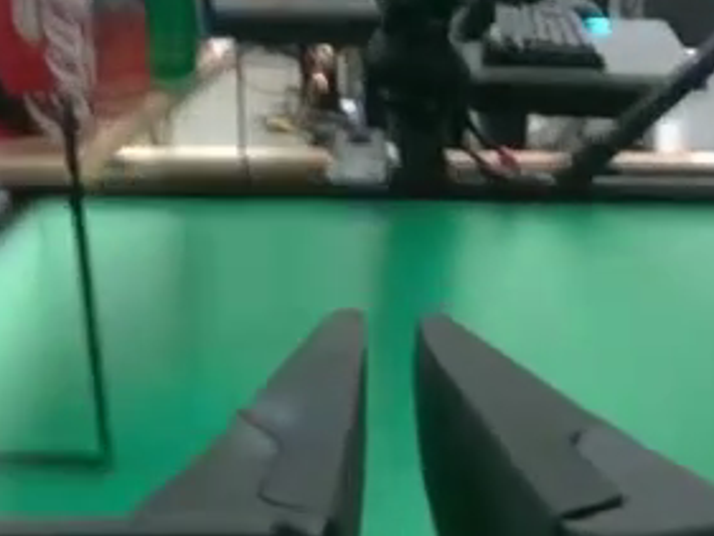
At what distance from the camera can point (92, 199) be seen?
0.765 metres

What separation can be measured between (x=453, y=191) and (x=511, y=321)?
0.809 ft

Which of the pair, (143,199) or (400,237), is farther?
(143,199)

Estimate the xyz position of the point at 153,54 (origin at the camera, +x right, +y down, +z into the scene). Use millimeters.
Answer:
(-120, -125, 468)

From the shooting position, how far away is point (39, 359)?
0.494 m

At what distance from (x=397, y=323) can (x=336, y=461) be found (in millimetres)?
475

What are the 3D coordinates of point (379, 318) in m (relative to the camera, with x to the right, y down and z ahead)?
(0.014, 0.032, 0.545)

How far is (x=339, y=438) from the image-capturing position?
0.234 feet

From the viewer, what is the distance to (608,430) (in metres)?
0.075

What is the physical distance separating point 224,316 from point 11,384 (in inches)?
5.52

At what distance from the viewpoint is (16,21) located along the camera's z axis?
12.65 inches

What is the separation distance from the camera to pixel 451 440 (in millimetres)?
87

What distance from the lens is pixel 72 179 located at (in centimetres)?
33.5

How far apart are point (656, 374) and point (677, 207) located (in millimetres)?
306

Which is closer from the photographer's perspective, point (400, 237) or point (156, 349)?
point (156, 349)

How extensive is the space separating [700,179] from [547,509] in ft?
2.581

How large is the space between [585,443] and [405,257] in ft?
1.862

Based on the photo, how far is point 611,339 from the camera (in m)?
0.522

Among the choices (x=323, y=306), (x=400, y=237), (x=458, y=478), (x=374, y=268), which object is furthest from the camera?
(x=400, y=237)

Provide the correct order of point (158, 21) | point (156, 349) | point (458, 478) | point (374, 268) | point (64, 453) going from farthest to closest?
point (374, 268) > point (156, 349) > point (158, 21) > point (64, 453) > point (458, 478)

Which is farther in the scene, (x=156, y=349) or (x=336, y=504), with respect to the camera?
(x=156, y=349)

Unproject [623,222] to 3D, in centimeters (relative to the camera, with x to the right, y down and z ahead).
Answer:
(22.5, -4.0, 71.0)

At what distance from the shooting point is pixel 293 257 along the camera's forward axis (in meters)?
0.638
